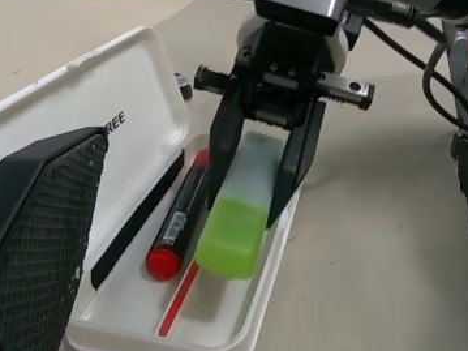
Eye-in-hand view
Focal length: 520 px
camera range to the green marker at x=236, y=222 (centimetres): 24.6
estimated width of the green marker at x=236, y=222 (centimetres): 2.7
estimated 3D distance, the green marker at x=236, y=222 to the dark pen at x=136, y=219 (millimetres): 72
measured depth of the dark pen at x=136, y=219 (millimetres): 290
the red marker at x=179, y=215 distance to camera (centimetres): 28.4
